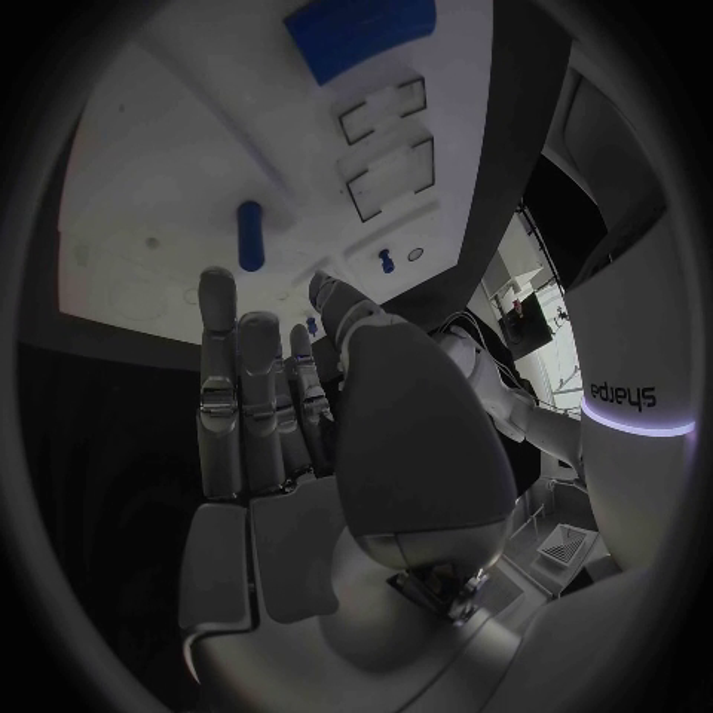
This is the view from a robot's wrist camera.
Q: Let me know the depth of the spot at [492, 195].
A: Maybe 7.0 inches.
Q: Is distance camera to the spot at [266, 242] smaller than 8.7 inches?
A: yes
Q: I want to know how far the spot at [274, 176] is from the camera.
A: Roughly 4.0 inches.
Q: Depth to the spot at [229, 155], please.
A: It's about 3.0 inches away.
Q: What's the distance to the spot at [333, 201] from the camera position?
A: It's about 5.6 inches away.
Q: Could you estimate how far the spot at [498, 202] is from the camera?
A: The depth is 7.6 inches.
